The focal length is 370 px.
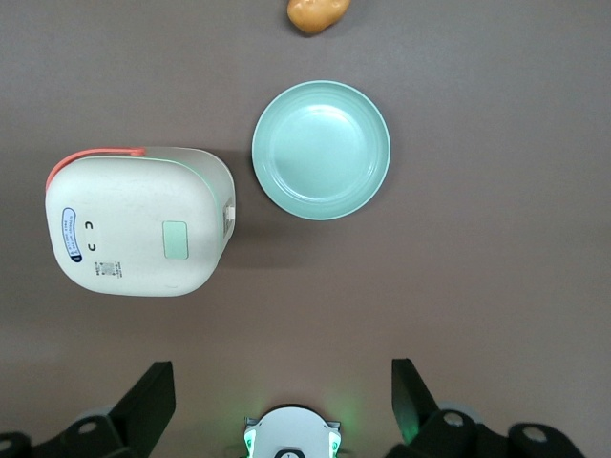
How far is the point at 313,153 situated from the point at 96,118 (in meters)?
0.324

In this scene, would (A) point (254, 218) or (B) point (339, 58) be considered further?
(A) point (254, 218)

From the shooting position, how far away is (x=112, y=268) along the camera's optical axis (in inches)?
16.24

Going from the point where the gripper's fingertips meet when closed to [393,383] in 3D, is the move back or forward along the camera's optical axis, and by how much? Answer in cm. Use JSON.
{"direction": "back", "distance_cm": 2.1}

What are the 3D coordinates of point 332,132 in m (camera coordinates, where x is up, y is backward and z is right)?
(0.142, -0.537, 0.033)

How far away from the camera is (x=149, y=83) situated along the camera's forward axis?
52.3 cm

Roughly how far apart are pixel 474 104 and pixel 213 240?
0.414m

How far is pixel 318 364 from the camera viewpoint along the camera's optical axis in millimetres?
673

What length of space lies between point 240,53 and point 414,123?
0.881ft

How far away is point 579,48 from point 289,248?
506mm

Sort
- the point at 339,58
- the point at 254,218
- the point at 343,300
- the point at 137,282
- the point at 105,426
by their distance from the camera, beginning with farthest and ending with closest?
1. the point at 343,300
2. the point at 254,218
3. the point at 339,58
4. the point at 137,282
5. the point at 105,426

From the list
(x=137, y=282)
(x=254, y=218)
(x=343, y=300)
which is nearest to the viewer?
(x=137, y=282)

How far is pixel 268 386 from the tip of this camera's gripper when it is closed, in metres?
0.591

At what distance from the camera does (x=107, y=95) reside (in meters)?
0.528

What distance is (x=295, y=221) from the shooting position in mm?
587

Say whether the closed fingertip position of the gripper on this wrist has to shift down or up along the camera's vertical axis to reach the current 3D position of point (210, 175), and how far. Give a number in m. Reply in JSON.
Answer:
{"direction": "up", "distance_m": 0.120}

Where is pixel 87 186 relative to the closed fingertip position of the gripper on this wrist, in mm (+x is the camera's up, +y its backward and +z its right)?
(99, -229, -224)

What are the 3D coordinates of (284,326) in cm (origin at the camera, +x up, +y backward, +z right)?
(-17.1, -64.8, -4.5)

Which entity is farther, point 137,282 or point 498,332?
point 498,332

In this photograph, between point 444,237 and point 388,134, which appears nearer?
point 388,134

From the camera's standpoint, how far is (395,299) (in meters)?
0.630

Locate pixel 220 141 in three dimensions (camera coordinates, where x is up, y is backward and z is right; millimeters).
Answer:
(131, -548, -134)

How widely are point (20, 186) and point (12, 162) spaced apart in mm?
37

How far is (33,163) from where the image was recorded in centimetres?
55.8

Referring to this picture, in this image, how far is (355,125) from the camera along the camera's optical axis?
0.532m

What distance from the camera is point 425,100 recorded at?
1.735 ft

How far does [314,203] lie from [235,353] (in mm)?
317
